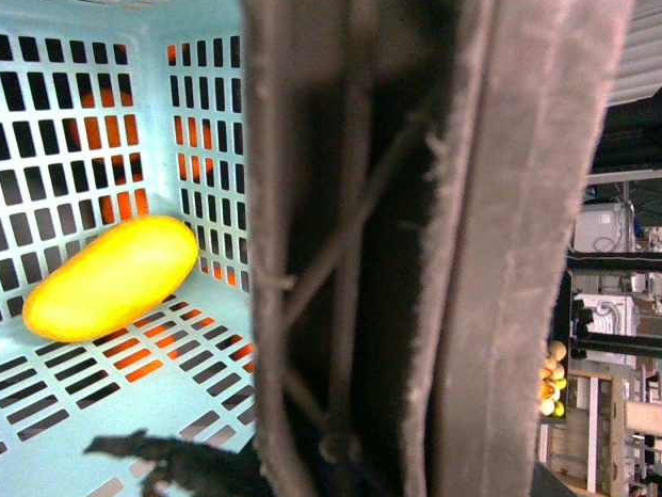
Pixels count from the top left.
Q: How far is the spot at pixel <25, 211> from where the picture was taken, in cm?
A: 26.3 cm
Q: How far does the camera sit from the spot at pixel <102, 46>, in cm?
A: 27.0 cm
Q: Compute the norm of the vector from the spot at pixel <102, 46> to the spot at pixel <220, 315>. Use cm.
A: 19.4 cm
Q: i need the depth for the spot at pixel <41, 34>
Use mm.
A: 245 mm
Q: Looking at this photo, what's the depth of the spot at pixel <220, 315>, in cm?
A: 31.3 cm
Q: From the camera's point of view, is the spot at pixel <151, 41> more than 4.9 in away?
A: yes
